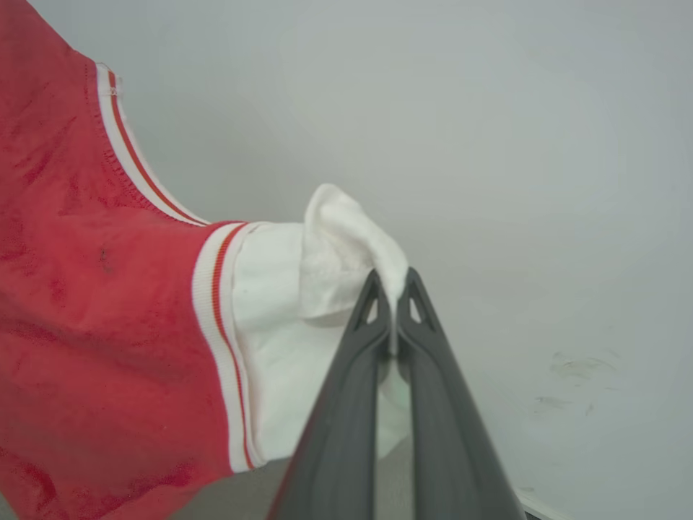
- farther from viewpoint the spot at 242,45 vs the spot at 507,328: spot at 507,328
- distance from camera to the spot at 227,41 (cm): 43.8
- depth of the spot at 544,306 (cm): 46.3
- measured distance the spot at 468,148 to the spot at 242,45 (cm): 30.0
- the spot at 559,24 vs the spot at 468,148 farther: spot at 468,148
